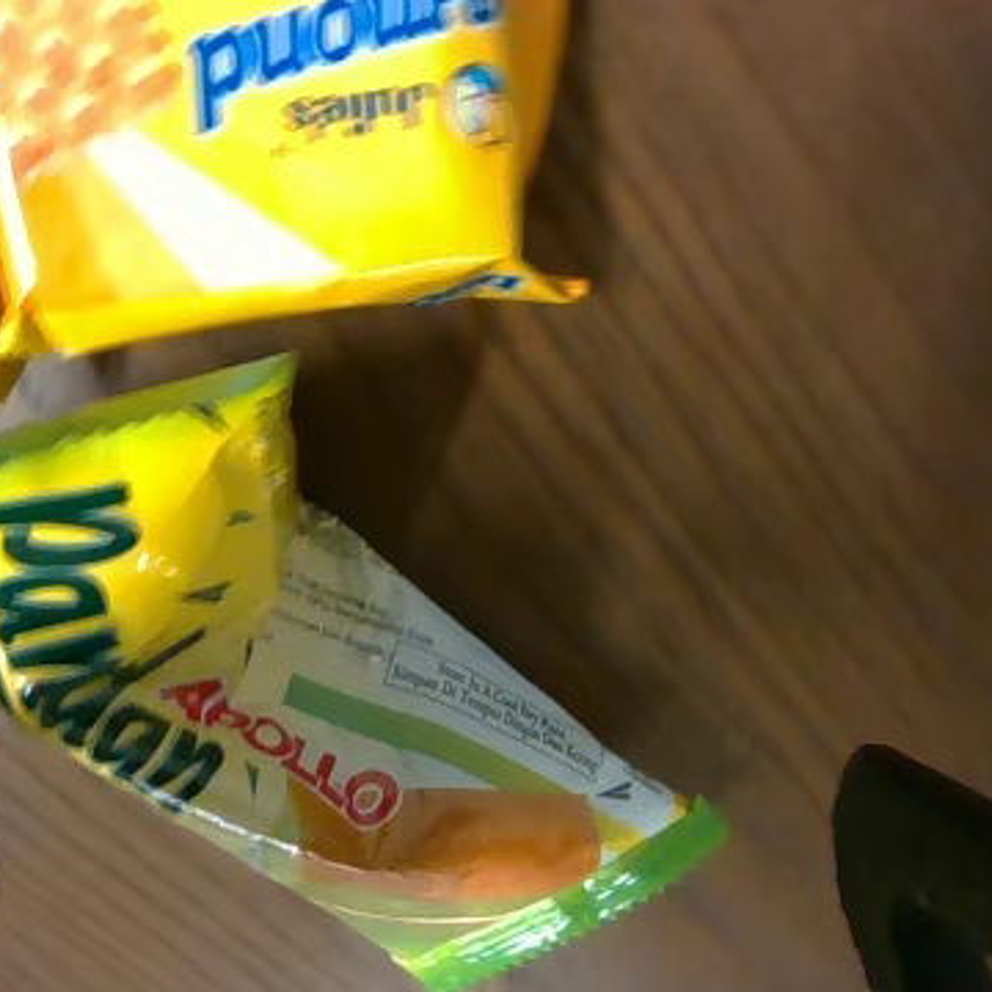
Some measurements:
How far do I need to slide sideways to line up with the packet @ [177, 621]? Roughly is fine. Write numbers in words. Twenty-three millimetres left
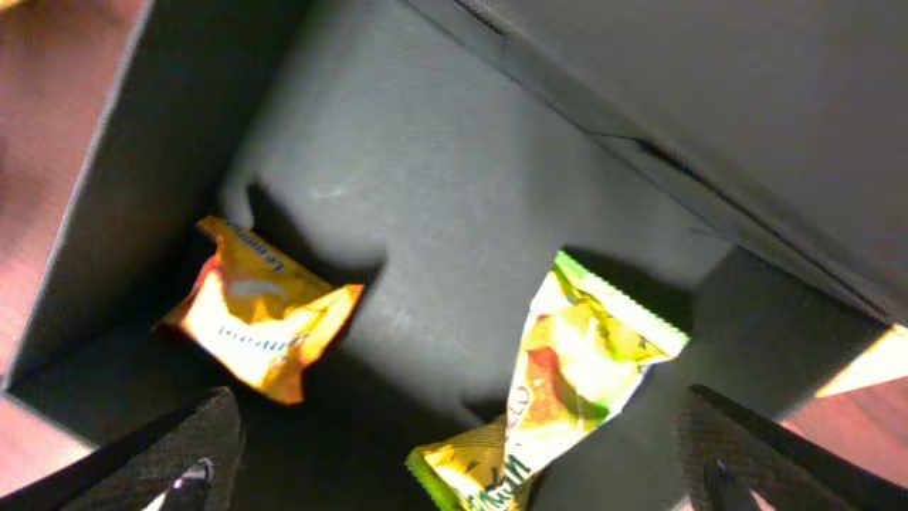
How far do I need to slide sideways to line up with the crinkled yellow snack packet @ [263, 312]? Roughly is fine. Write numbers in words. Seventy-three millimetres left
